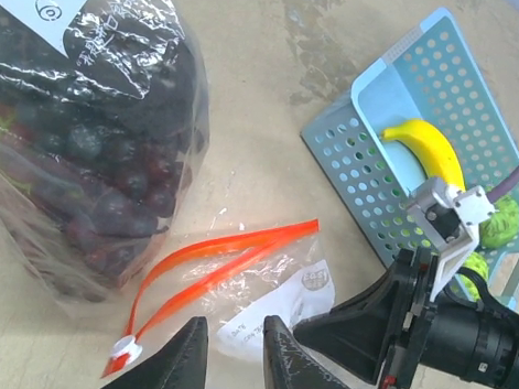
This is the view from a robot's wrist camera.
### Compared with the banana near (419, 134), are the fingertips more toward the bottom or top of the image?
Bottom.

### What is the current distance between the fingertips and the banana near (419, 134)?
41.6 cm.

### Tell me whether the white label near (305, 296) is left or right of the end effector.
Right.

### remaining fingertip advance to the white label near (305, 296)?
15.2 cm.

